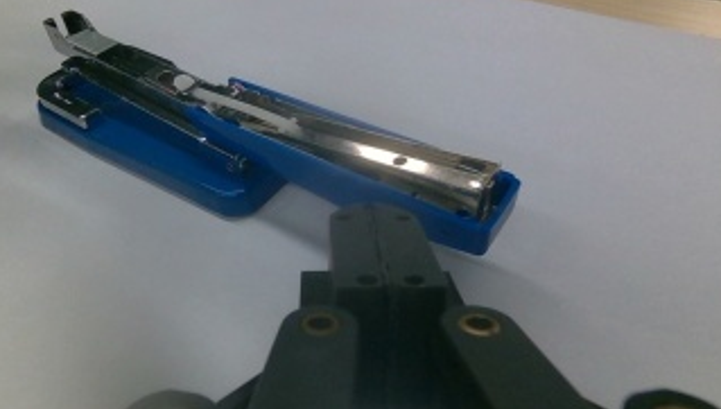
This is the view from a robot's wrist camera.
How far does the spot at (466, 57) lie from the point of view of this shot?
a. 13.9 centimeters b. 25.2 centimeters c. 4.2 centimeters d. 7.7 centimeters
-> b. 25.2 centimeters
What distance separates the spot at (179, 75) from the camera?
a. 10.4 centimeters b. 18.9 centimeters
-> b. 18.9 centimeters
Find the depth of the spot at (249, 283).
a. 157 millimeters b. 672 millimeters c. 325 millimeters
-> a. 157 millimeters
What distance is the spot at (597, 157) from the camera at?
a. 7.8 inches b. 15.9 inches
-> a. 7.8 inches
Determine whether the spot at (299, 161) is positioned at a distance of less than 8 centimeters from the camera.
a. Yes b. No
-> b. No
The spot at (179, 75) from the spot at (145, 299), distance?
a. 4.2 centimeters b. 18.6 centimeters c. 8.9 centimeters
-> c. 8.9 centimeters
